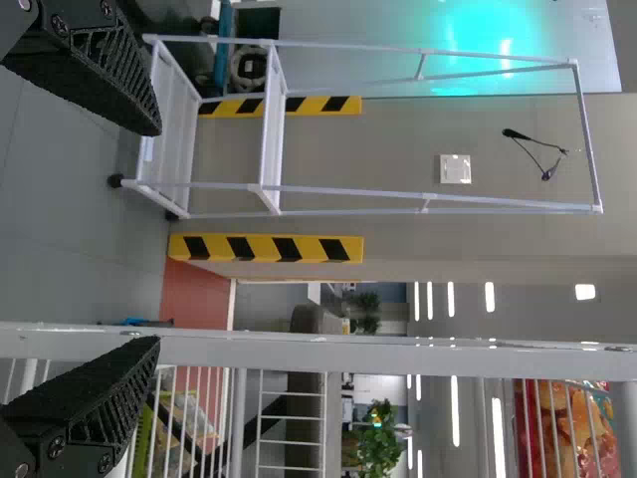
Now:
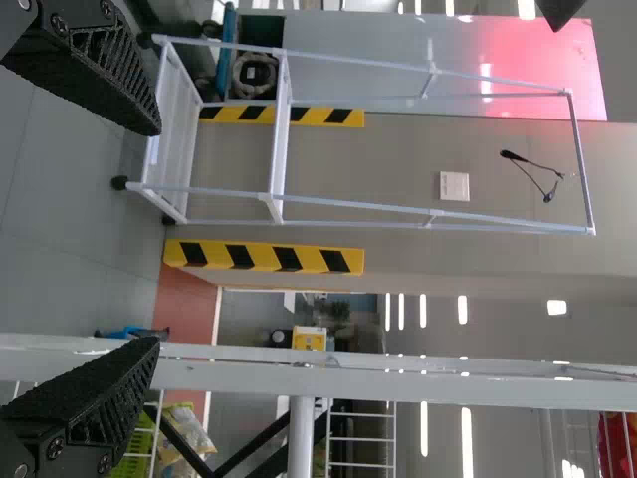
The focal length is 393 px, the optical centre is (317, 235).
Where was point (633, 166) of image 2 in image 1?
out of view
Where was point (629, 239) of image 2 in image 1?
out of view
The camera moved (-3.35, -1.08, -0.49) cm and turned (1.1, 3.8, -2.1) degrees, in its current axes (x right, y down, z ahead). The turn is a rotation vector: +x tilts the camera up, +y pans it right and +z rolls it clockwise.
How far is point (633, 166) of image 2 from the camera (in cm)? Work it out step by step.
In image 1: out of view, so can't triangulate
Depth by eye ~ 158.0 cm
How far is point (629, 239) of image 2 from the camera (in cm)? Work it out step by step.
In image 1: out of view, so can't triangulate
Depth by eye ~ 148.8 cm
